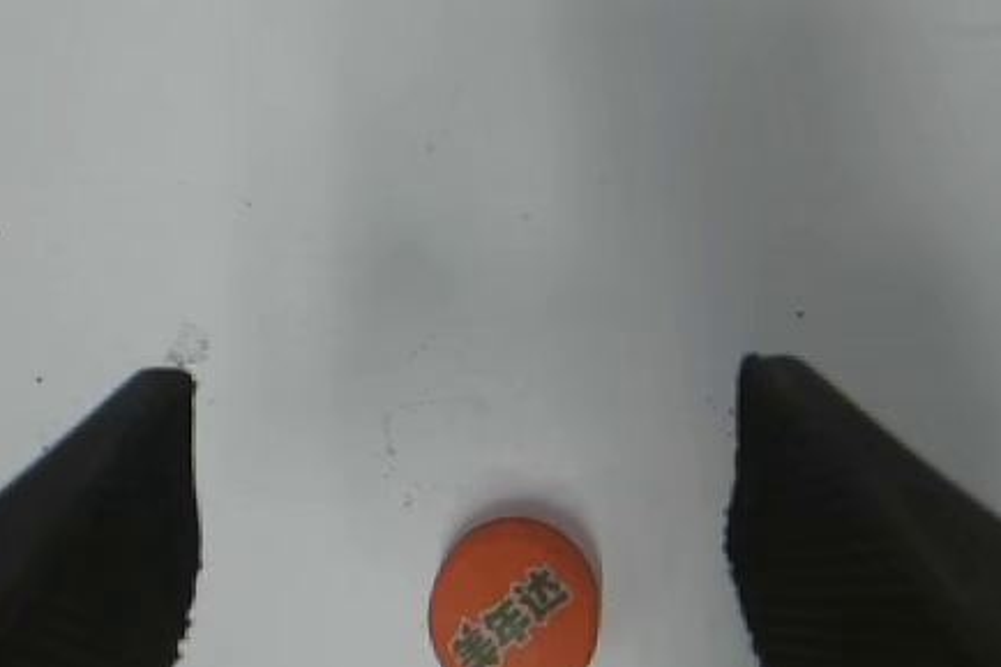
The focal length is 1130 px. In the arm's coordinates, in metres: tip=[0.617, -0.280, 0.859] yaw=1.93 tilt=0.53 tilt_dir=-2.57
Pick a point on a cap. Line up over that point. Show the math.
Cap: pixel (517, 608)
Where the gripper would land: (511, 404)
Offset right in the image ≈ 0.002 m
Offset up in the image ≈ -0.029 m
Image right, in the arm's axes = (cos(yaw), sin(yaw)) = (cos(1.93), sin(1.93)) = (-0.352, 0.936)
Image up, in the arm's axes = (-sin(yaw), cos(yaw)) = (-0.936, -0.352)
Move = offset right · image right + offset up · image up = 0.002 · (-0.352, 0.936) + (-0.029) · (-0.936, -0.352) = (0.026, 0.012) m
New position = tip + move = (0.617, -0.280) + (0.026, 0.012) = (0.643, -0.268) m
Length of the move = √(0.026² + 0.012²) = 0.029 m
Lined up already (within 0.02 m)? 0.029 ≥ 0.02, so no
